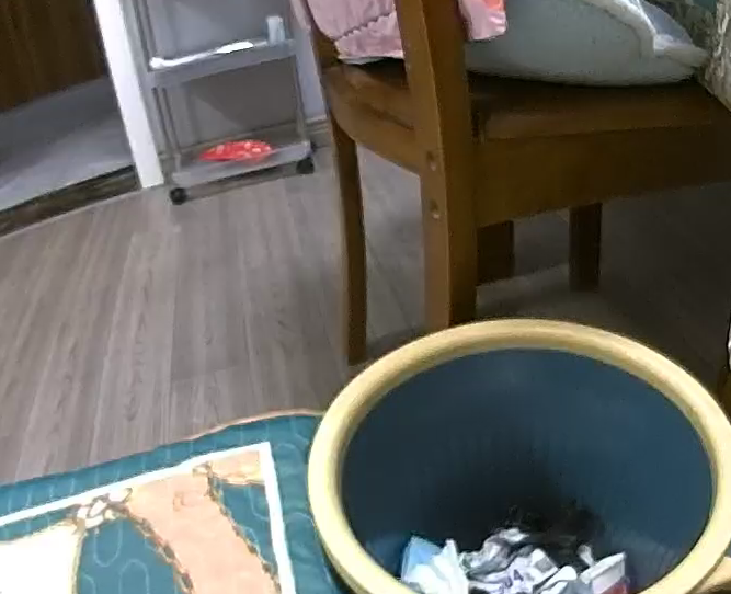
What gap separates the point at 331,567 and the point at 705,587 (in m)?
0.206

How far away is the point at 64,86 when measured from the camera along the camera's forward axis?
315.0 centimetres

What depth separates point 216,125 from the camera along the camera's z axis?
163.6 cm

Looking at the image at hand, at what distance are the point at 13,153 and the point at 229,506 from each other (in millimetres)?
2598

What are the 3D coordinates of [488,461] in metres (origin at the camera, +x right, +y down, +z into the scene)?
(0.098, 0.131, 0.523)

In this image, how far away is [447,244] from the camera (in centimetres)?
49.4

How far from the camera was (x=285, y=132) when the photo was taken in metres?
1.632

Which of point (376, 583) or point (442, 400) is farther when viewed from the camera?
point (442, 400)

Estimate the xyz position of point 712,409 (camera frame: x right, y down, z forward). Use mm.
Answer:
(219, 63, 382)

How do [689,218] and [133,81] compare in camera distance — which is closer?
[689,218]

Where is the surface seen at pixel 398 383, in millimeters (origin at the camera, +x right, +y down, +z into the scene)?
(23, 59, 462)

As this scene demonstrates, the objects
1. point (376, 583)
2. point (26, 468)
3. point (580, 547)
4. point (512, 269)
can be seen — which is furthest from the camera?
point (512, 269)

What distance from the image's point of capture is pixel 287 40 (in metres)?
1.425

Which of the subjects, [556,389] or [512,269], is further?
[512,269]

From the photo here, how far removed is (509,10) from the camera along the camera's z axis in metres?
0.381

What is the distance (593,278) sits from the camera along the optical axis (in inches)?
39.61

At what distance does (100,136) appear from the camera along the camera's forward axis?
2324 mm

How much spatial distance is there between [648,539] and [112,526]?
0.396 meters

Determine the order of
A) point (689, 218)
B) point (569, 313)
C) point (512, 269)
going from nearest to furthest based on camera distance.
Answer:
1. point (569, 313)
2. point (512, 269)
3. point (689, 218)

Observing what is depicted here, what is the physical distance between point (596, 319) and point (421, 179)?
1.784ft

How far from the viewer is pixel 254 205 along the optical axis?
57.42 inches

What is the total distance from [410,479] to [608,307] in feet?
1.901

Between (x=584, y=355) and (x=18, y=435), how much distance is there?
0.815 m
